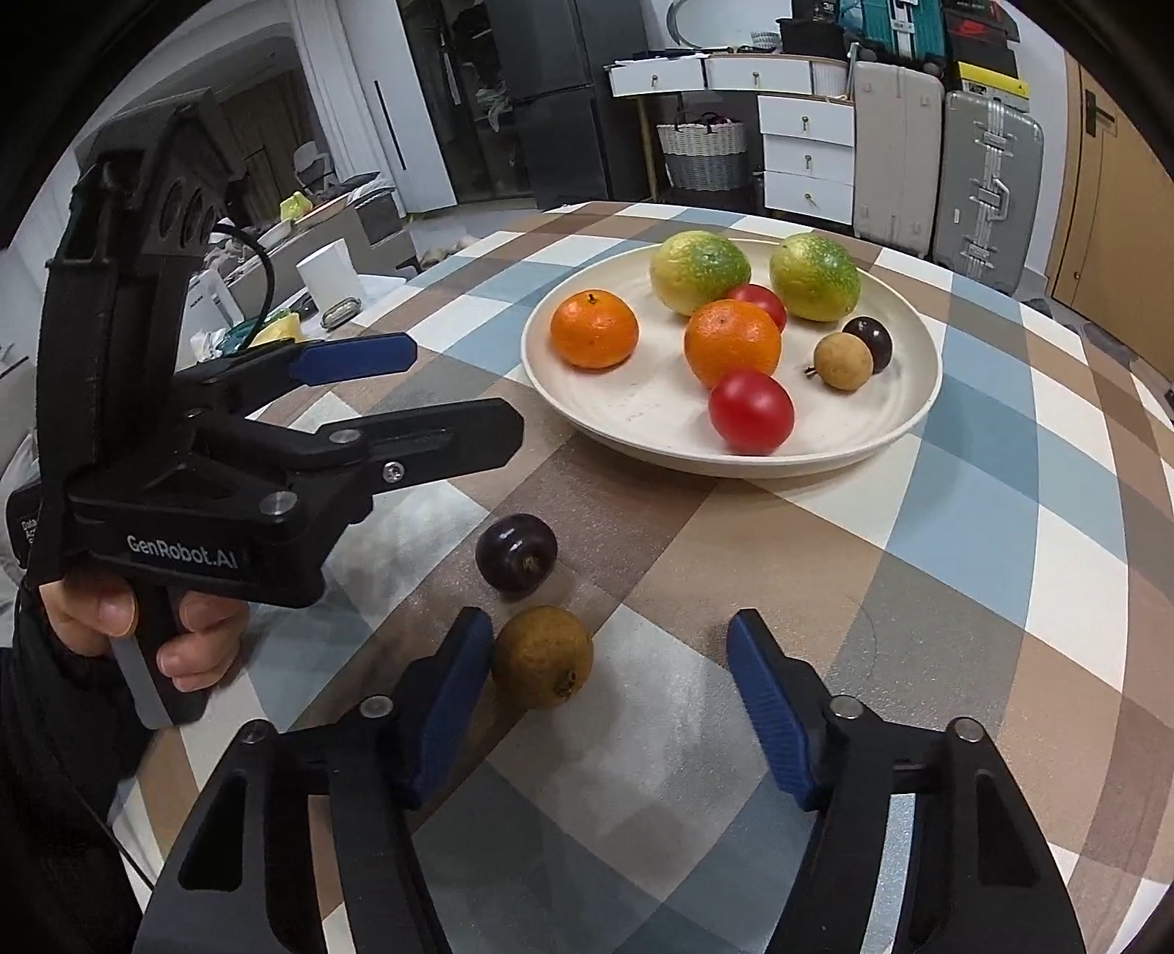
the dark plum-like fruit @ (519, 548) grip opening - 28 mm
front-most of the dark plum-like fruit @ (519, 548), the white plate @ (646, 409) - The dark plum-like fruit
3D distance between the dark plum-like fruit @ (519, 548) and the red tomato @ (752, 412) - 96 mm
